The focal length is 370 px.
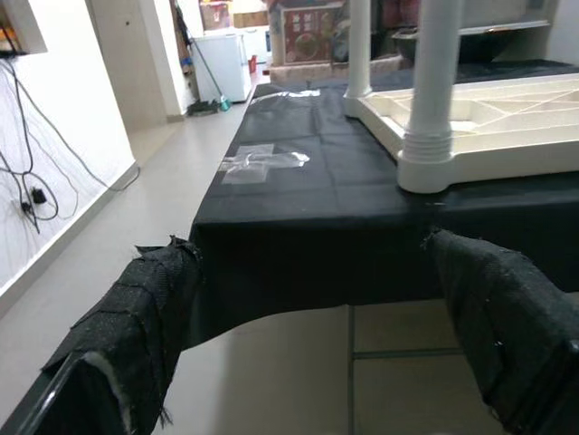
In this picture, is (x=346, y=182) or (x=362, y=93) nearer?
(x=346, y=182)

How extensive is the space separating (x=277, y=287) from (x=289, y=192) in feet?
0.376

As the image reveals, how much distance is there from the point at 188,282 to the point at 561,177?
0.417m

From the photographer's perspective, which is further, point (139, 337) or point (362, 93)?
point (362, 93)

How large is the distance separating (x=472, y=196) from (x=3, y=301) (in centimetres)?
161.0

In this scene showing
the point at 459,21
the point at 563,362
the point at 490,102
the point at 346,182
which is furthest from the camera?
the point at 490,102

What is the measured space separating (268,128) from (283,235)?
1.205ft

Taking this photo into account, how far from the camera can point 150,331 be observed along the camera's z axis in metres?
0.071

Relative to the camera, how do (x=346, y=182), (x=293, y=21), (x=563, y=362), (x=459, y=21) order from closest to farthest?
(x=563, y=362)
(x=459, y=21)
(x=346, y=182)
(x=293, y=21)

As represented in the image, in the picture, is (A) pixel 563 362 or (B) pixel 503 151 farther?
(B) pixel 503 151

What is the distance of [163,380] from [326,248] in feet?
0.887

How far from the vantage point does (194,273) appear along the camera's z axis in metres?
0.096

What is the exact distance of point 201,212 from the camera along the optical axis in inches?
15.04

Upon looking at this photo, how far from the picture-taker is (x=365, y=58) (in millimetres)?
614

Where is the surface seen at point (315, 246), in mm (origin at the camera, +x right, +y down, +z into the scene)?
(20, 28, 341)

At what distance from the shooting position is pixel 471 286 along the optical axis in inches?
3.20

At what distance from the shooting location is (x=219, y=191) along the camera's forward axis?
0.430 m

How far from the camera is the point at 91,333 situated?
62mm

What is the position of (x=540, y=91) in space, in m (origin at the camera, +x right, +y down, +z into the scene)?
(0.431, -0.217, 0.637)

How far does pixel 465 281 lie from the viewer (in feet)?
0.276

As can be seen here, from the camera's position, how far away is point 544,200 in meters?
0.338

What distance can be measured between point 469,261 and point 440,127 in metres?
0.283

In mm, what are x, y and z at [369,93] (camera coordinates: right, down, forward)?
(136, -218, 653)
